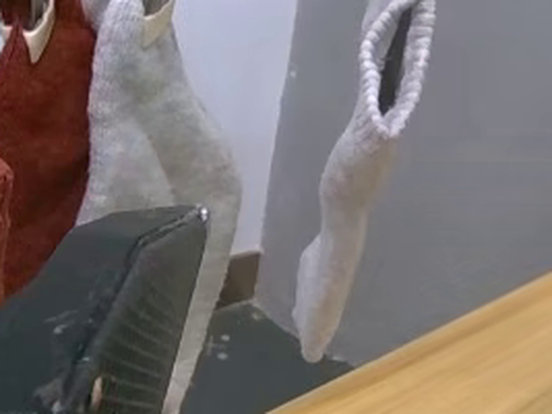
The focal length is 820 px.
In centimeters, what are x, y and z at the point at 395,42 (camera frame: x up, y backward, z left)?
(5.5, -28.0, -4.0)

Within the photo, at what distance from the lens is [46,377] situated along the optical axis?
0.223 ft

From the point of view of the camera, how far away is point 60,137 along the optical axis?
0.862 ft

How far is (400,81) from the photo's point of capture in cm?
31.1

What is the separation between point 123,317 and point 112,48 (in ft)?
0.600

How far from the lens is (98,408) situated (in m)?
0.071

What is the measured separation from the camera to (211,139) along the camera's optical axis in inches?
11.50

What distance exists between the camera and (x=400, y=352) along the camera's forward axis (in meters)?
0.418

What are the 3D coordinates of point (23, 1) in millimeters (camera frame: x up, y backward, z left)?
(54, -232, 65)

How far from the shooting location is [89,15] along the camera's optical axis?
0.262m

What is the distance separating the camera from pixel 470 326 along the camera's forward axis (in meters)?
0.440

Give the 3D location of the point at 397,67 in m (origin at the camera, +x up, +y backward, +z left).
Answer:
(0.048, -0.286, -0.042)

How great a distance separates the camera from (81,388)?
0.223ft
